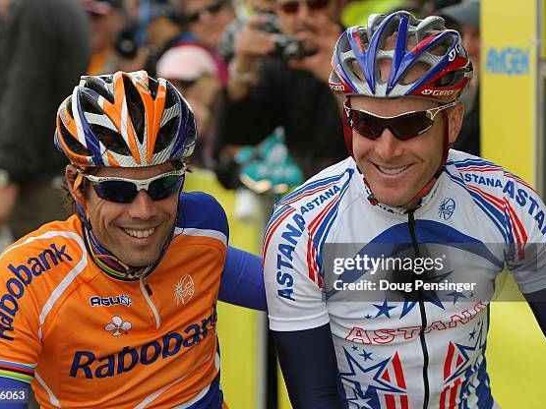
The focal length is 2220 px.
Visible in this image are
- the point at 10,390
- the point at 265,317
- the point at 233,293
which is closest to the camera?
the point at 10,390

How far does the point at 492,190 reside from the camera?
7068mm

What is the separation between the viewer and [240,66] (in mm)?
13343

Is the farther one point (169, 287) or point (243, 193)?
point (243, 193)

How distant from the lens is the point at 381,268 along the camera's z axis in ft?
23.2

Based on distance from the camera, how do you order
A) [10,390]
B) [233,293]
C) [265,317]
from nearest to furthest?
[10,390]
[233,293]
[265,317]

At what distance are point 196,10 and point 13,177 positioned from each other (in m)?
7.29

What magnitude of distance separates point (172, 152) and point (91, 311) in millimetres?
569

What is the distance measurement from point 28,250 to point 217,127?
293 inches

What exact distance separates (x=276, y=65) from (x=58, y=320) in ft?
20.1

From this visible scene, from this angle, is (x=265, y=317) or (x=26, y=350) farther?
(x=265, y=317)

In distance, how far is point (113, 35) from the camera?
18.2m

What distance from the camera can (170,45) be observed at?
1815cm

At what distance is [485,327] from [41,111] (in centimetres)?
763

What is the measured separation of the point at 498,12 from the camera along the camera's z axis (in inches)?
445

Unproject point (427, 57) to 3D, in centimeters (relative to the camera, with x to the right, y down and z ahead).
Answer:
(47, -45, 674)

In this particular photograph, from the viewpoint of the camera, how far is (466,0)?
1266cm

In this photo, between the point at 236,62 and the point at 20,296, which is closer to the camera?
the point at 20,296

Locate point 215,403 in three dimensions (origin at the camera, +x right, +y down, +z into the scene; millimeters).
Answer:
(-198, 691, 7707)

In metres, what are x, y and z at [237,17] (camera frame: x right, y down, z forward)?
(-0.31, -1.65, 19.61)

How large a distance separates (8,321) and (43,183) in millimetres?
8030

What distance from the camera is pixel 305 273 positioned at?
6.88 m

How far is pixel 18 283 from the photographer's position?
6772 millimetres
